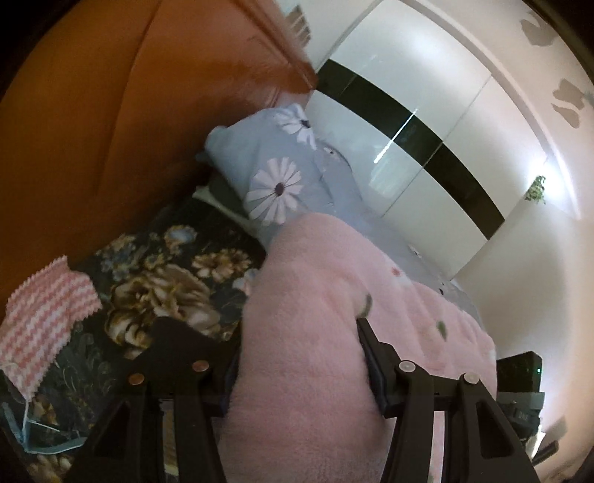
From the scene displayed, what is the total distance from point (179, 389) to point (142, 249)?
43.0 cm

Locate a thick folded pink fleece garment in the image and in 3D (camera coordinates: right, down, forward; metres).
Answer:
[319, 334], at (0.008, 0.029, 0.088)

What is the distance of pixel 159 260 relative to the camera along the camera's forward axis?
39.8cm

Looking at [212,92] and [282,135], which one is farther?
[282,135]

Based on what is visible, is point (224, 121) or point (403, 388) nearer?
point (403, 388)

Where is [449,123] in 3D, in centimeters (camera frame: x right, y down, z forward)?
(114.0, -104.4, 123.5)

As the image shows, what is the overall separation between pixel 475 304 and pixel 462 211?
5.356 feet

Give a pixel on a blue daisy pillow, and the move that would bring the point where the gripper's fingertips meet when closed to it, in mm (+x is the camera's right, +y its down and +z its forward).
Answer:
[275,178], offset (-48, -202, 314)

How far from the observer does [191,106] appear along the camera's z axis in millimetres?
335

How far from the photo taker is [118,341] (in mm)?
250

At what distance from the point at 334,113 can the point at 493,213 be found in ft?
5.403

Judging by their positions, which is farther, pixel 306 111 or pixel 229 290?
pixel 306 111

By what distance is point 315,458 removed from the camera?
0.054m

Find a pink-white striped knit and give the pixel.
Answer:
(45, 320)

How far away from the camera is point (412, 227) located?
1.730 m

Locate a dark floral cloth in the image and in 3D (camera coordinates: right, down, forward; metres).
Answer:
[163, 282], at (-0.250, 0.040, 0.372)

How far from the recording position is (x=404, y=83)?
45.21 inches

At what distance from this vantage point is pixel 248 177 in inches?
16.27

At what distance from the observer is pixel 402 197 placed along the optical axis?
1.621 metres

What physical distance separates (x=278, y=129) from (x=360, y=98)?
4.177 feet

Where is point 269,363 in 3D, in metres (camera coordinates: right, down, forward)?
(-0.011, 0.038, 0.079)

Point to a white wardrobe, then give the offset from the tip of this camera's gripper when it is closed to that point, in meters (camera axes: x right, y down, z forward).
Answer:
(408,123), offset (0.799, -1.039, 1.180)
